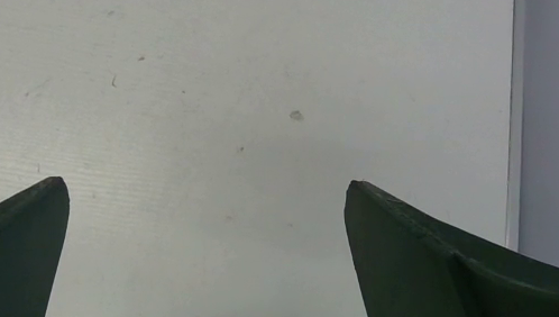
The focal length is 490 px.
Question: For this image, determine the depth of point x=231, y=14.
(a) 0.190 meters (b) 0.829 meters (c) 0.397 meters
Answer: c

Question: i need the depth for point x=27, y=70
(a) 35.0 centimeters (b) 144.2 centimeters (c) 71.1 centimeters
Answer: a

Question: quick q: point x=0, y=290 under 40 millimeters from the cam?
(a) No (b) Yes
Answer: a

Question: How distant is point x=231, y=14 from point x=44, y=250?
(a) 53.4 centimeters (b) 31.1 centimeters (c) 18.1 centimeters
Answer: b

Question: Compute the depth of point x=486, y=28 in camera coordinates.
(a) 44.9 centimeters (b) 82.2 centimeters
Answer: a

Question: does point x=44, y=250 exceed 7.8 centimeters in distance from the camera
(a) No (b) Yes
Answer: b

